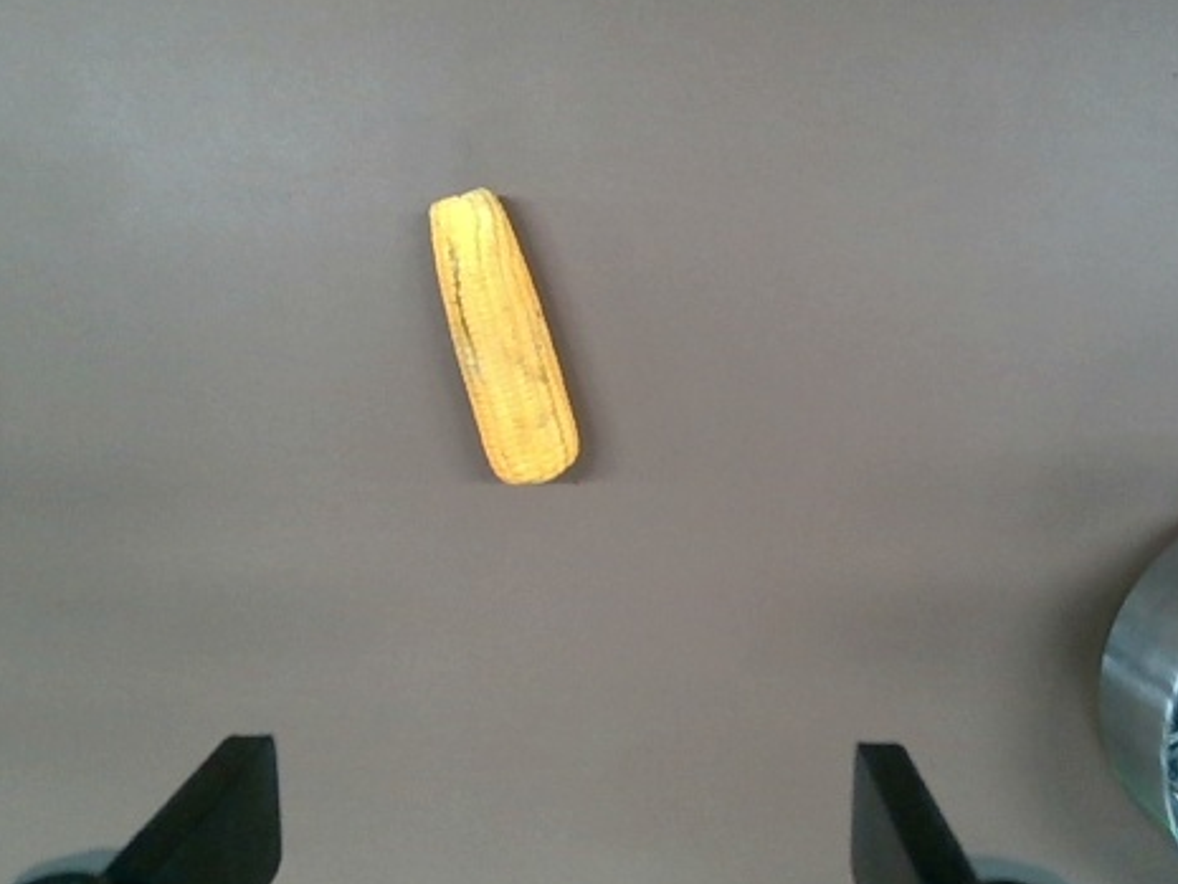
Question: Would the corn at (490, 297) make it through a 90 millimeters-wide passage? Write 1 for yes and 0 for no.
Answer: 1

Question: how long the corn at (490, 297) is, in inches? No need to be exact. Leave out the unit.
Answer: 6

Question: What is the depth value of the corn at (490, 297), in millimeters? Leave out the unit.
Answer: 498

